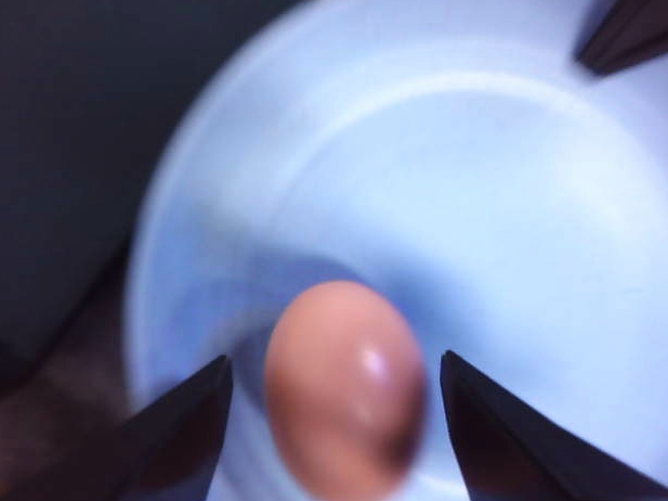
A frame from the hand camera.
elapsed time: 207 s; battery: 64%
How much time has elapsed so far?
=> 207 seconds
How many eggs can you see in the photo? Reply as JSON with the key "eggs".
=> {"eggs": 1}
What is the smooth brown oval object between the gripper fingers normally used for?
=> It is normally cooked and eaten or used as an ingredient in baking.
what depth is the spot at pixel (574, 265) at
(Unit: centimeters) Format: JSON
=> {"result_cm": 16.4}
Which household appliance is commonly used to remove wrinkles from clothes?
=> An iron
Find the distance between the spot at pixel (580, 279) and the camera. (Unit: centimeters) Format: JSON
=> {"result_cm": 16.4}
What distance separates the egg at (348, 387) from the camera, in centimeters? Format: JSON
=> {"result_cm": 11.9}
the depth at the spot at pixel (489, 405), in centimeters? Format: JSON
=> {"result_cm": 9.5}
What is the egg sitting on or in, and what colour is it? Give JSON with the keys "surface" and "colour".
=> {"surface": "plate", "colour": "pale blue"}
